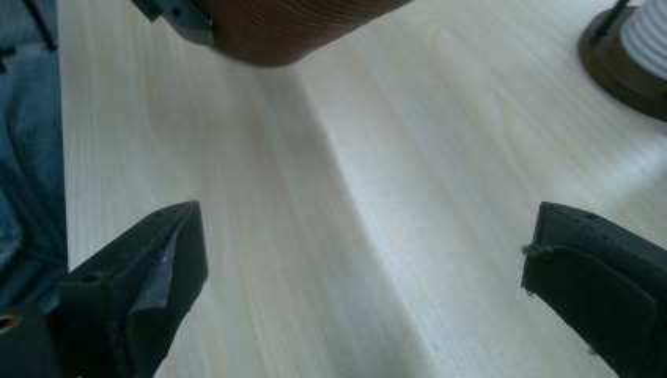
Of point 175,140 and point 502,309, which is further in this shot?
point 175,140

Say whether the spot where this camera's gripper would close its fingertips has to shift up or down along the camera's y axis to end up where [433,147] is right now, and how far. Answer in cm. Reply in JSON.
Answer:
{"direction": "up", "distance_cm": 3.1}

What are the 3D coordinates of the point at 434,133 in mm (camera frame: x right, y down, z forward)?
(61, -33, 204)

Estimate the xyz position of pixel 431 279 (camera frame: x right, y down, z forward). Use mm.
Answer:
(47, 43, 161)

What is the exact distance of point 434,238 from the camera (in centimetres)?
17.2

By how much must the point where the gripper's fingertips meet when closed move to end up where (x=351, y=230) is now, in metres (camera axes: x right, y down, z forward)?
(0.001, 0.014, 0.060)

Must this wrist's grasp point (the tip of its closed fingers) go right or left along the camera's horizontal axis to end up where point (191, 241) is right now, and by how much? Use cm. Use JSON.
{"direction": "left", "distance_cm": 4.0}

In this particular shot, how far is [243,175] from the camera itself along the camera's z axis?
0.185 meters

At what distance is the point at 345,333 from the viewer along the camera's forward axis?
148 millimetres

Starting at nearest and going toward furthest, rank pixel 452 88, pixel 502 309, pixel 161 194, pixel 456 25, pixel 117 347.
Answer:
pixel 117 347 → pixel 502 309 → pixel 161 194 → pixel 452 88 → pixel 456 25

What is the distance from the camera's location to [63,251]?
0.258 metres

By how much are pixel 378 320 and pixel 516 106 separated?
0.533 ft

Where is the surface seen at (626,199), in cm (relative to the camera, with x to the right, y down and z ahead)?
(16.2, 0.6, 18.7)

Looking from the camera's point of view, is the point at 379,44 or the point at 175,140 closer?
the point at 175,140

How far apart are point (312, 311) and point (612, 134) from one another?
210 millimetres

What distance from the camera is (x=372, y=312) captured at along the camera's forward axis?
15.3 centimetres

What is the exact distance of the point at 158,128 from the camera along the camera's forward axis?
19.8cm

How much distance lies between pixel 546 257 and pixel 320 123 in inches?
5.86

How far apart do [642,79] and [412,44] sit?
147 millimetres

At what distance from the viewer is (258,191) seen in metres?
0.181

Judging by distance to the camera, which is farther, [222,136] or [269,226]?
[222,136]

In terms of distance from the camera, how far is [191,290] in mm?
74

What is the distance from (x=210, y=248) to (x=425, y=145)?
13.0 cm

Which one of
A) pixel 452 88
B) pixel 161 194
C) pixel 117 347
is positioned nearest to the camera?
pixel 117 347

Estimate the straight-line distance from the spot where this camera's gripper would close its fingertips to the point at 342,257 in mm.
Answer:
59

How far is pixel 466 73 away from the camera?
0.231m

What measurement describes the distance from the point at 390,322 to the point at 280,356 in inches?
1.95
